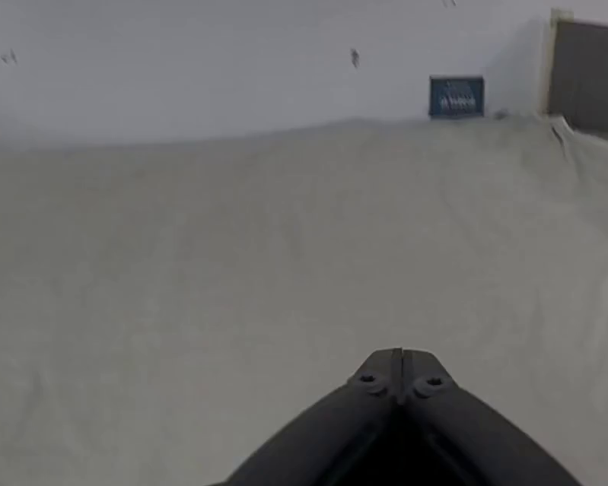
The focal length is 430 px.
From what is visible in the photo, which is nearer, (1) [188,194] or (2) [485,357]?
(2) [485,357]

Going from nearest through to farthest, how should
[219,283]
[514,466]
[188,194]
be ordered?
1. [514,466]
2. [219,283]
3. [188,194]

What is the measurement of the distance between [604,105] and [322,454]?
110.7cm

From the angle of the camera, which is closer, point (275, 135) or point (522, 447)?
point (522, 447)

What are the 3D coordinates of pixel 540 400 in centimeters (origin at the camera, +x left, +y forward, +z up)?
(-21.0, 34.9, -15.7)

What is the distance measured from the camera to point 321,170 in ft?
2.728

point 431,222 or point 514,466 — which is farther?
point 431,222

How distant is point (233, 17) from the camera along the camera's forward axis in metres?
0.997

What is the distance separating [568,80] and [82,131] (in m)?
1.362

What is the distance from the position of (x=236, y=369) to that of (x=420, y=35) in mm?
1017

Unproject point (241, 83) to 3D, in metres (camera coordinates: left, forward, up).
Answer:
(0.176, 1.085, 0.411)

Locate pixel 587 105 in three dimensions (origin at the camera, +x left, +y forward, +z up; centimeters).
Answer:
(-72.2, 90.0, 34.1)

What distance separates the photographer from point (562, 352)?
15.30 inches

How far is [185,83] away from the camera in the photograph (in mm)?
1070

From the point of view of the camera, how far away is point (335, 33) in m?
1.042

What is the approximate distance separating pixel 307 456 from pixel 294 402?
329mm

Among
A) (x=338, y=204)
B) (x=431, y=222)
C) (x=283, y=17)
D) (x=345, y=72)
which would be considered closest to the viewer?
(x=431, y=222)

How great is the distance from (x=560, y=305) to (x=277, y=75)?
90.6 centimetres

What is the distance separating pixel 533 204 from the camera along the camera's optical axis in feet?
2.102

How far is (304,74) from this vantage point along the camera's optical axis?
1.090 metres

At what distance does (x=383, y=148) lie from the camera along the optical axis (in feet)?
3.024

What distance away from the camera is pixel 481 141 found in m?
0.924

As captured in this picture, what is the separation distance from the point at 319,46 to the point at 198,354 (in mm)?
891
